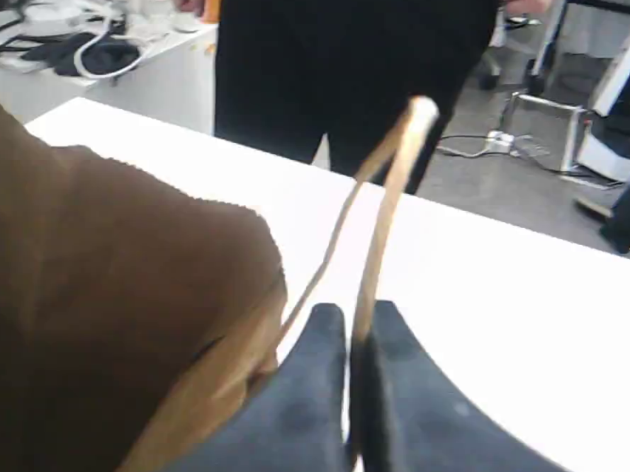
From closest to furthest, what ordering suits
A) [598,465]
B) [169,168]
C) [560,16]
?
[598,465] → [169,168] → [560,16]

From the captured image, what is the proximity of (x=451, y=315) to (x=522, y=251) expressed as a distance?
0.447 feet

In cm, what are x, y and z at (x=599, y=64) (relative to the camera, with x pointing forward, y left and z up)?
(322.6, -147.5, 88.9)

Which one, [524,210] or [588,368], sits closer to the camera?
[588,368]

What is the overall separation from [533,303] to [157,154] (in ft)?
1.41

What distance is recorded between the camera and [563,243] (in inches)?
25.97

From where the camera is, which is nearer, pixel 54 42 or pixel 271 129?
pixel 271 129

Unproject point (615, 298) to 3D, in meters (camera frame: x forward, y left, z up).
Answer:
(0.597, -0.282, -0.059)

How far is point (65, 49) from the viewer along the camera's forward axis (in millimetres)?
1274

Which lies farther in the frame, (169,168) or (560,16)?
(560,16)

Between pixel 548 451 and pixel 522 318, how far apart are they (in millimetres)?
133

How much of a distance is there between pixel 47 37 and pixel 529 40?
258.1cm

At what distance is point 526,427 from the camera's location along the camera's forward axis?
47.1 centimetres

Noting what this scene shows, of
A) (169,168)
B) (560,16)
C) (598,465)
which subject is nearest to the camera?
(598,465)

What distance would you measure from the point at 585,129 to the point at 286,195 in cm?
206.6

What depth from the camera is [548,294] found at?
592 mm

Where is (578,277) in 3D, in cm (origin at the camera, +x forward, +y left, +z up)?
(61.6, -25.6, -4.0)

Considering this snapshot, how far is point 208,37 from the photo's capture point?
1487mm

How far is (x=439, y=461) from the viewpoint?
6.7cm

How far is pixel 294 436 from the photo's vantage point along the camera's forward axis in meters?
0.07

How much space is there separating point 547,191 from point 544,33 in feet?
4.33

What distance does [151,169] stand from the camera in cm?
69.8

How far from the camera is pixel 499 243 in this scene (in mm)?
649
